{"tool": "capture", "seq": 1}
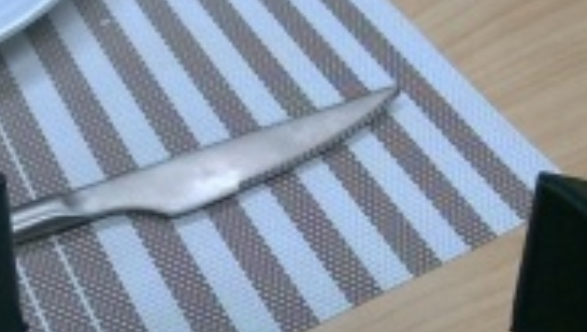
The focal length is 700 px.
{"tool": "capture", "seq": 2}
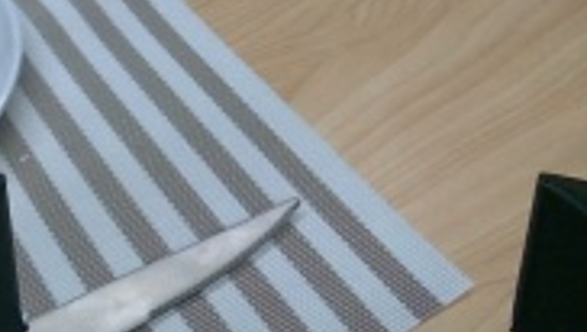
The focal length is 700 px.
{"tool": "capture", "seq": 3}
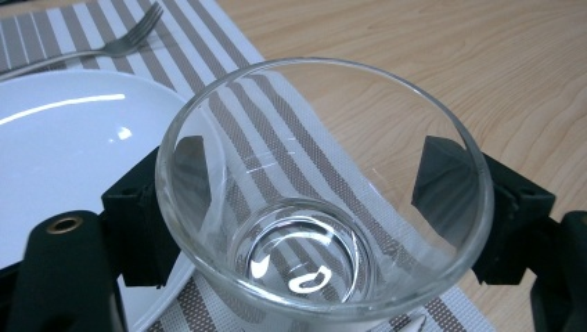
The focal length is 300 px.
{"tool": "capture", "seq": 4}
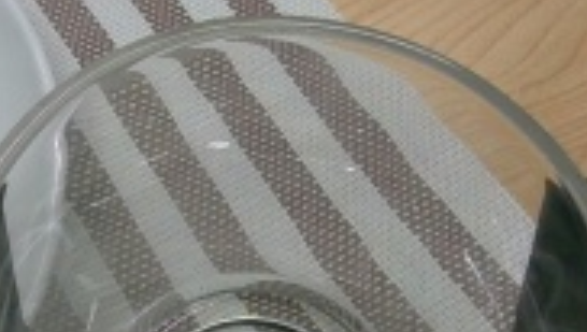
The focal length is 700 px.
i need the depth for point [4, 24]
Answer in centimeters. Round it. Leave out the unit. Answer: 17
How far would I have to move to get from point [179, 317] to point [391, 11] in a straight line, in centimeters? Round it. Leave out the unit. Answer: 11
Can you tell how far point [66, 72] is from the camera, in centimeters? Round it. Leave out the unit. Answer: 19
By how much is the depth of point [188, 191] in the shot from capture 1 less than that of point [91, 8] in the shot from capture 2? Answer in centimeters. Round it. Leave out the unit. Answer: 13
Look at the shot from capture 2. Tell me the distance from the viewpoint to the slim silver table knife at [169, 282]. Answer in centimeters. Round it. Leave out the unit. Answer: 24
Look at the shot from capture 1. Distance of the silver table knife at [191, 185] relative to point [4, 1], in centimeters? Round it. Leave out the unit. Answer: 11
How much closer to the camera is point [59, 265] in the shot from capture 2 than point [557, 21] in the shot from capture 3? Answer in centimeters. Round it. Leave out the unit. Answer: 11
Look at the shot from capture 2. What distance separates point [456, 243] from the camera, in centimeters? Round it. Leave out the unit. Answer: 27
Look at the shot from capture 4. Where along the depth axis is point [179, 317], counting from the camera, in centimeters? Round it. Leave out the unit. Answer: 15
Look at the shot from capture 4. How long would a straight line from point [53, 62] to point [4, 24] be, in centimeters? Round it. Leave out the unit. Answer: 2
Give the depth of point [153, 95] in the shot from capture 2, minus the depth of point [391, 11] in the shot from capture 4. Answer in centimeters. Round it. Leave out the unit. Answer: 10
